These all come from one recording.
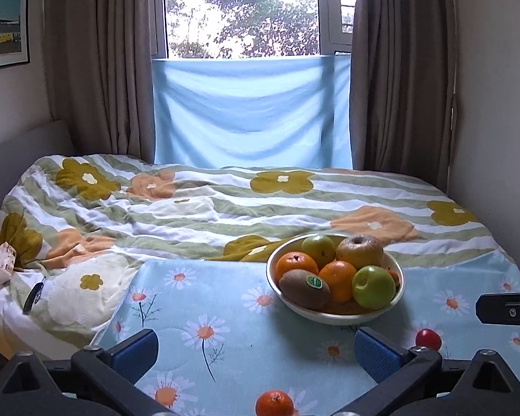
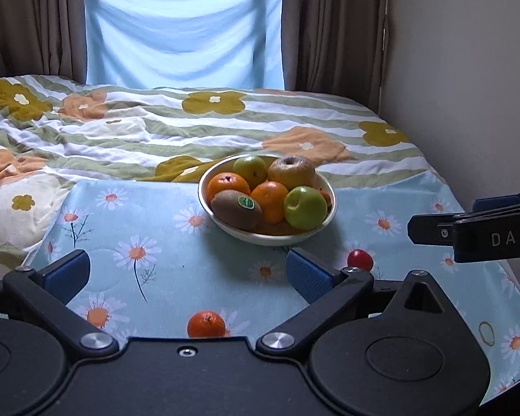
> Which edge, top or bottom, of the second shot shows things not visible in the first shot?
bottom
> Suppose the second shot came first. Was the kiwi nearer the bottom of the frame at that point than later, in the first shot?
no
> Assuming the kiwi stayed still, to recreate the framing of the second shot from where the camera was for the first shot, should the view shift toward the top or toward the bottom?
toward the bottom
